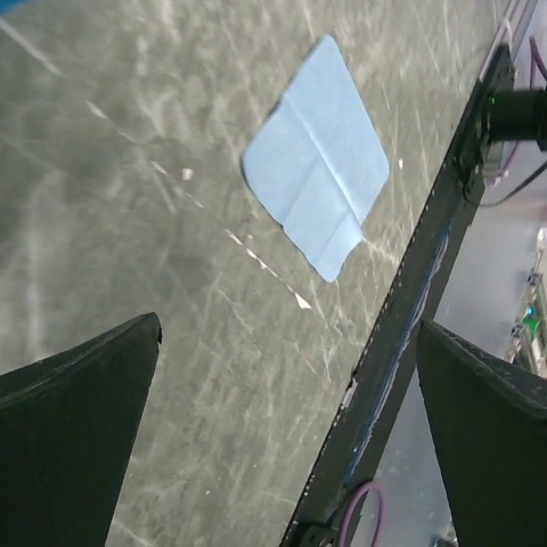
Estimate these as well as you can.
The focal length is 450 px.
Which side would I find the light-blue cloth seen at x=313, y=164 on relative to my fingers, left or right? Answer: Right.
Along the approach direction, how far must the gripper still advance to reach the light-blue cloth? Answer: About 19.1 cm.
